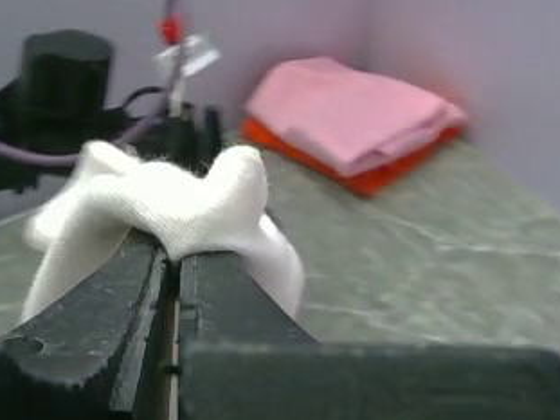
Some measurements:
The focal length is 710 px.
Q: For this image, determine the depth of point <528, 33>. Answer in cm. Round it. Return JSON.
A: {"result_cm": 84}
Q: For this image, determine the depth of point <452, 36>. Answer in cm. Round it. Return JSON.
A: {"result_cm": 96}
Q: For this image, determine the depth of point <380, 278>. Answer in cm. Round it. Return JSON.
A: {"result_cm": 81}
Q: For this image, determine the depth of point <344, 190>. Answer in cm. Round it. Return JSON.
A: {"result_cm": 91}
Q: For this image, determine the depth of point <361, 51>. Answer in cm. Round it. Return JSON.
A: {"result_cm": 113}
Q: For this image, determine the depth of point <380, 119>. Answer in cm. Round it. Return JSON.
A: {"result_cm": 90}
